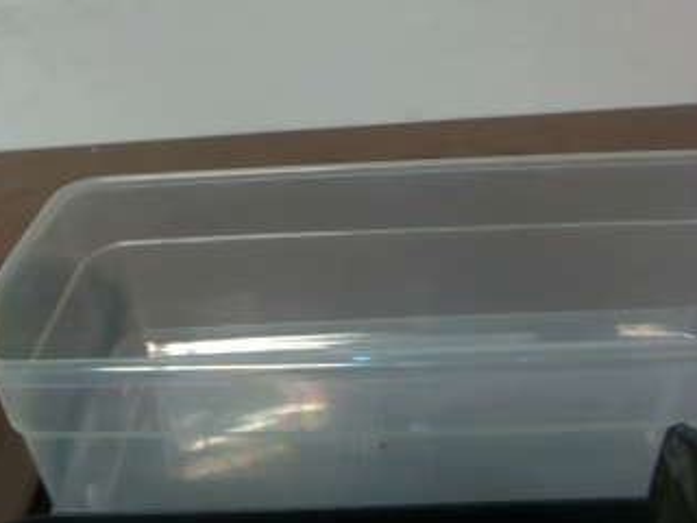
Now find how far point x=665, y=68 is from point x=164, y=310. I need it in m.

0.505

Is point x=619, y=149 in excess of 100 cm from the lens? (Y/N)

N.

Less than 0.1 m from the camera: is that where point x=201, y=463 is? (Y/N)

N.

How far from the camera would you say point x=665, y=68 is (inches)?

25.1

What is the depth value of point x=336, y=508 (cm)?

23.4

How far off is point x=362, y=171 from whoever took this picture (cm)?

32.0

